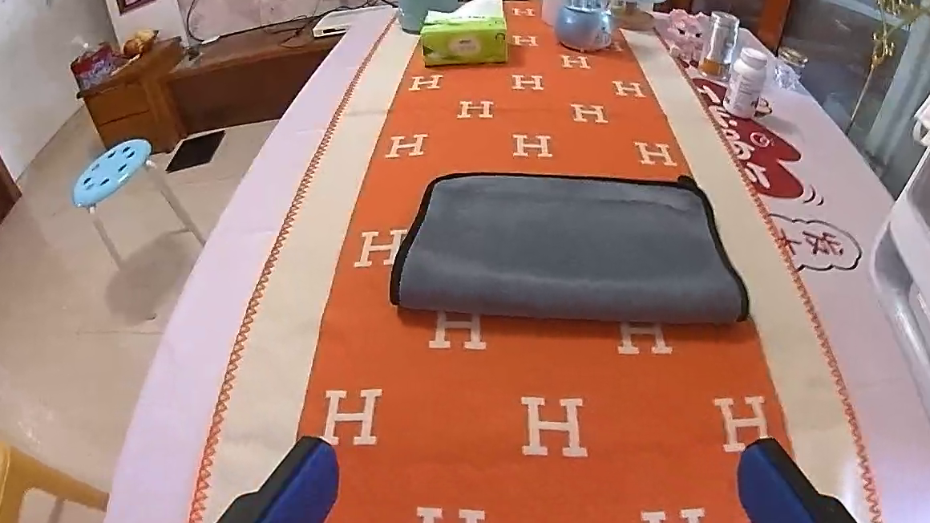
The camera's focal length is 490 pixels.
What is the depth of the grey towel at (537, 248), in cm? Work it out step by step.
Real size ≈ 30.0 cm
Edges: (398, 246), (726, 252)
Size in the image = sqrt((726 - 398)^2 + (252 - 246)^2) = 328 px
Depth = focal length * real size / size in the image = 490 * 30.0 / 328 = 44.8 cm
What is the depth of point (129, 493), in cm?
27.7
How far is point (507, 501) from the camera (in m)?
0.309
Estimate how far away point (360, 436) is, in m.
0.332
